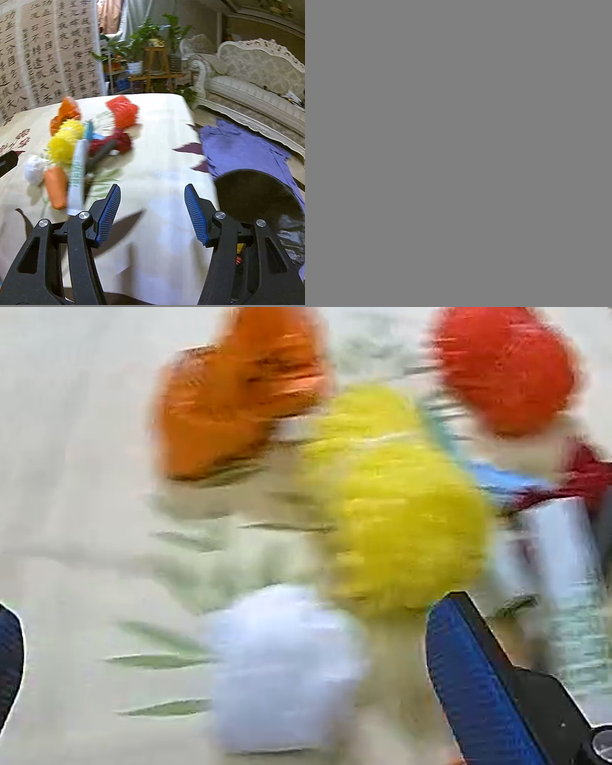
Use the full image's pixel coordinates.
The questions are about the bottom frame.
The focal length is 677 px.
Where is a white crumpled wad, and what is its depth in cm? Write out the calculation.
Location: (286, 682)
Edges: (209, 672), (368, 665)
Size in the image = √((368 − 209)² + (672 − 665)²) = 159 px
Physical size ≈ 3.9 cm
Distance = focal length × physical size / size in the image = 677 × 3.9 / 159 = 16.6 cm
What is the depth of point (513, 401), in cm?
26.9
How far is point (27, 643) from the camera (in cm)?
19.3
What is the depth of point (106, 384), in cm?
31.1
